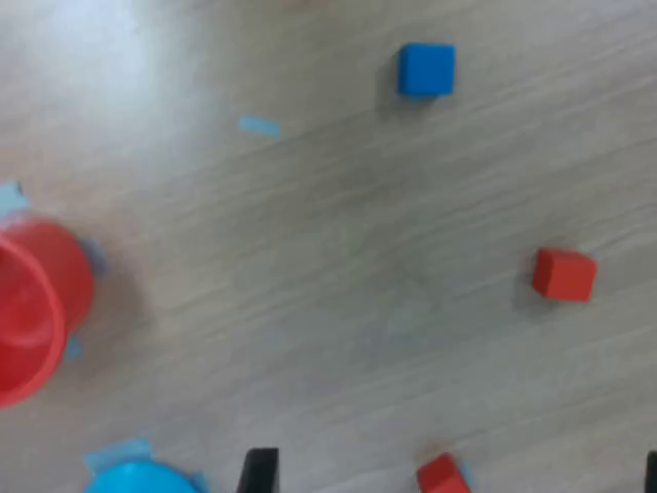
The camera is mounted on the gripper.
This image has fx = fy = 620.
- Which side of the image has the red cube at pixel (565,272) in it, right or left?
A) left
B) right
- B) right
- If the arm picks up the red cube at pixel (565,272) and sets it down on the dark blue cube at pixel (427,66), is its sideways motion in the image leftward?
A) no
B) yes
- B) yes
